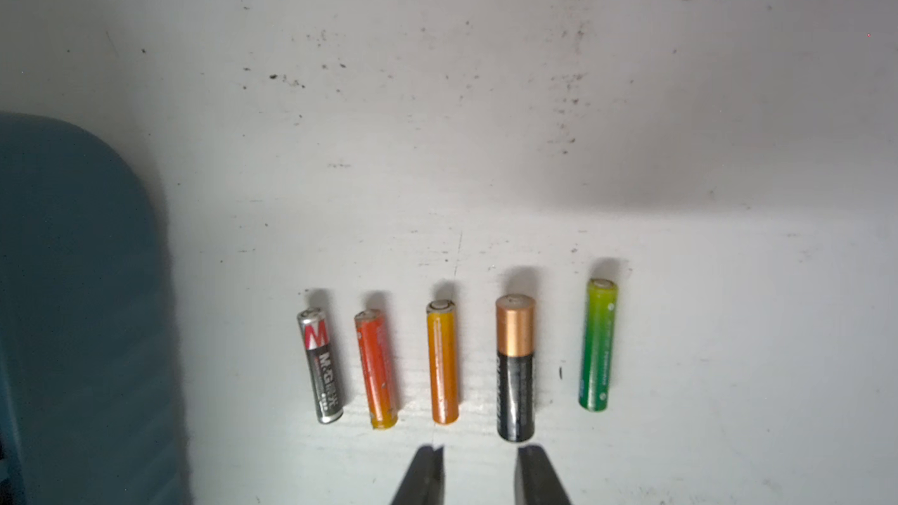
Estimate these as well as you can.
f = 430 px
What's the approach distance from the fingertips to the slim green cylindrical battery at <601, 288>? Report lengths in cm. about 5.7 centimetres
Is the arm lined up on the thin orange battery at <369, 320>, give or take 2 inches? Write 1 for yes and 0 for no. 1
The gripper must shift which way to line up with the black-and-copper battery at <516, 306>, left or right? right
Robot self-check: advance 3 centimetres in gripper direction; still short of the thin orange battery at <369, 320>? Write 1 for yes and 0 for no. 1
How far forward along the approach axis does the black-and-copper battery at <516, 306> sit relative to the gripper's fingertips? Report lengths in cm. about 5.5 centimetres
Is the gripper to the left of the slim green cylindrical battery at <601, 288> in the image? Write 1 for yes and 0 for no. 1
